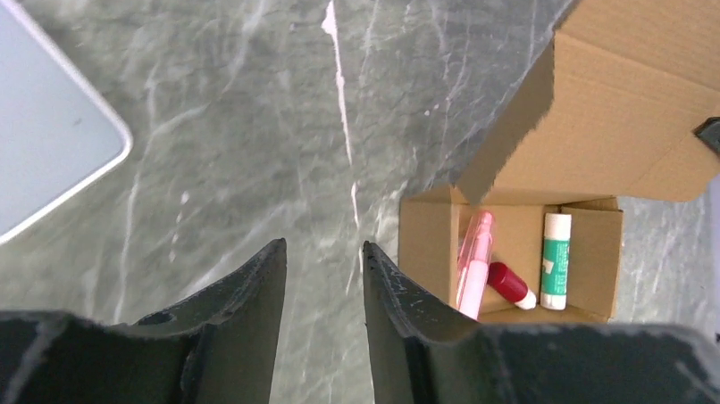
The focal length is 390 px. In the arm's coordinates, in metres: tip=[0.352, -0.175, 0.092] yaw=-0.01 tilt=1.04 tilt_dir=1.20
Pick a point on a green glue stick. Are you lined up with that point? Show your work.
Green glue stick: pixel (557, 222)
Spot straight below the gripper: (258, 239)
Offset right in the picture ≈ 0.252 m
Offset up in the picture ≈ 0.011 m
Picture right, in the arm's axes = (cos(yaw), sin(yaw)) = (cos(-0.01), sin(-0.01)) = (1.000, -0.010)
Picture up, in the arm's axes = (-sin(yaw), cos(yaw)) = (0.010, 1.000)
Move = offset right × picture right + offset up × picture up = 0.252 × (1.000, -0.010) + 0.011 × (0.010, 1.000) = (0.252, 0.008) m
Goal = tip + move = (0.352, -0.175) + (0.252, 0.008) = (0.604, -0.167) m
Distance to move = √(0.252² + 0.008²) = 0.252 m
Lined up (within 0.02 m)? 0.252 ≥ 0.02, so no
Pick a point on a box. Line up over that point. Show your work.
Box: pixel (592, 140)
Spot straight below the gripper: (258, 239)
Offset right in the picture ≈ 0.174 m
Offset up in the picture ≈ 0.060 m
Picture right, in the arm's axes = (cos(yaw), sin(yaw)) = (cos(-0.01), sin(-0.01)) = (1.000, -0.010)
Picture up, in the arm's axes = (-sin(yaw), cos(yaw)) = (0.010, 1.000)
Move = offset right × picture right + offset up × picture up = 0.174 × (1.000, -0.010) + 0.060 × (0.010, 1.000) = (0.175, 0.058) m
Goal = tip + move = (0.352, -0.175) + (0.175, 0.058) = (0.527, -0.117) m
Distance to move = √(0.175² + 0.058²) = 0.184 m
Lined up to begin with (within 0.02 m)? 0.184 ≥ 0.02, so no
